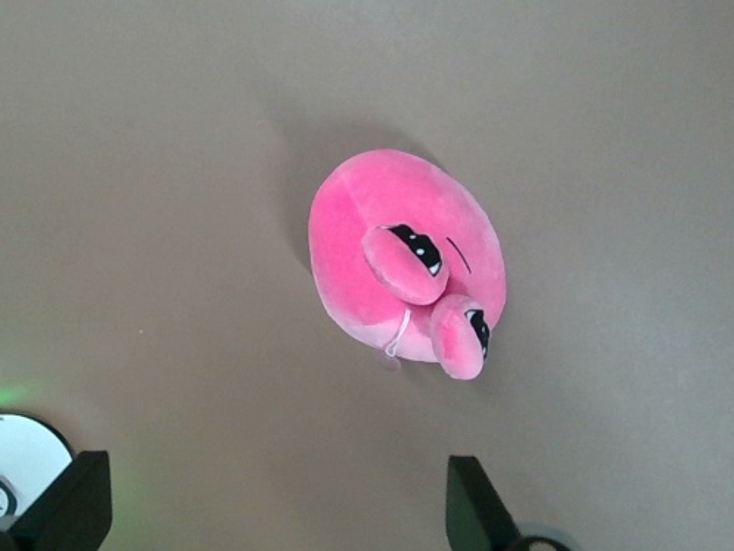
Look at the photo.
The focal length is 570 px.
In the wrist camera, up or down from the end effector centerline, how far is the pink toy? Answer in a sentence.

Relative to where the jaws point in the wrist view, the pink toy is 4.9 cm up.

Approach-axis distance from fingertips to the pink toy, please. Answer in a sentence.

Counting only the direction the gripper points, the pink toy is ahead of the jaw tips by 20.5 cm.

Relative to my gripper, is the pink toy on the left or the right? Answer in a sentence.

Compared with the jaws, the pink toy is off to the right.

